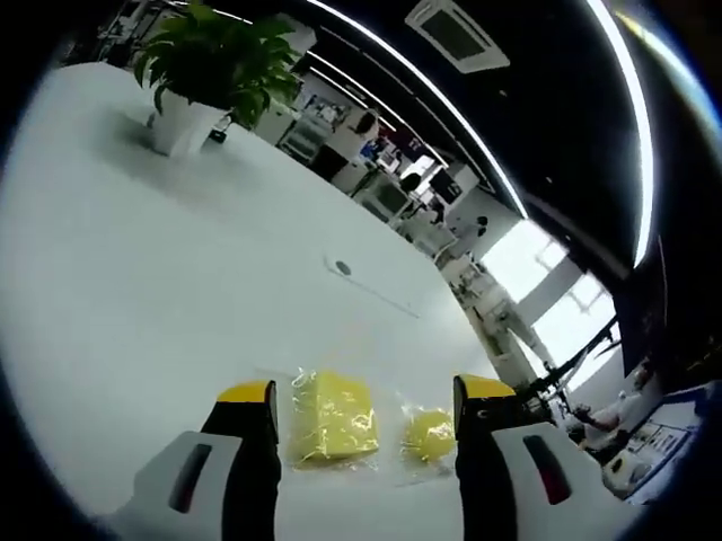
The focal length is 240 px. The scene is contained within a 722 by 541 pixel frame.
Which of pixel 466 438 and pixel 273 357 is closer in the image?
pixel 466 438

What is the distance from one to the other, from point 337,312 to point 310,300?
5.2 centimetres

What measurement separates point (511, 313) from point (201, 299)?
5.26m

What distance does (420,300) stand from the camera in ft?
2.29

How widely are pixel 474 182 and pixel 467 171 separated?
1.235 feet

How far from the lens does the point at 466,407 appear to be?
7.4 centimetres

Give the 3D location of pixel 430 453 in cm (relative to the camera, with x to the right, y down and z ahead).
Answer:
(8.6, 24.3, 23.8)

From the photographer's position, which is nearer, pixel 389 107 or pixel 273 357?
pixel 273 357

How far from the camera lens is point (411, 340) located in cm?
48.2

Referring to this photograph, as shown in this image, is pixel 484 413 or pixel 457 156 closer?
pixel 484 413

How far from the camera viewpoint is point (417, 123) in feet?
18.27

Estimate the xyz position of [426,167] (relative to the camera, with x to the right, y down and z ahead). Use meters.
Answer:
(1.677, -2.819, 5.930)

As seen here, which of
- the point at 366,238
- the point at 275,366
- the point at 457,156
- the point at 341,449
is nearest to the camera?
the point at 341,449

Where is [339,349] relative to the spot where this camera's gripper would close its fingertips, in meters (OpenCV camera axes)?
(-0.035, 0.061, 0.198)

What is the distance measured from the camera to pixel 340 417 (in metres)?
0.19

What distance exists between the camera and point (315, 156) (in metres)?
2.63

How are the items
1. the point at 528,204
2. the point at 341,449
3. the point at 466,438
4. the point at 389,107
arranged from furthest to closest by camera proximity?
the point at 389,107 > the point at 528,204 > the point at 341,449 > the point at 466,438

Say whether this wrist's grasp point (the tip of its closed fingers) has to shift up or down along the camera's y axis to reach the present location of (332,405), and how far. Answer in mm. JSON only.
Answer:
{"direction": "down", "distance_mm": 77}

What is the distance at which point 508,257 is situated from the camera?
492.0 centimetres

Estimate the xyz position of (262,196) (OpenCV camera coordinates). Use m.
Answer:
(-0.230, -0.165, 0.478)

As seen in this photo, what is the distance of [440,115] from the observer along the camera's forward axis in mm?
4439

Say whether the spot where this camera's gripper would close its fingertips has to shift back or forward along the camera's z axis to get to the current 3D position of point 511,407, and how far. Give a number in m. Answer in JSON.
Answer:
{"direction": "back", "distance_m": 0.058}

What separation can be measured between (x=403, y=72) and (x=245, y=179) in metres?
5.07

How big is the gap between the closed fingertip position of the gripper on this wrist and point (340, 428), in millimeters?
114

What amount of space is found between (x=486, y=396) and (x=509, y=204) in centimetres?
662.6

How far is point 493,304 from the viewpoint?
15.117ft

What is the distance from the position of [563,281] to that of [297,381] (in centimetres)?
543.1
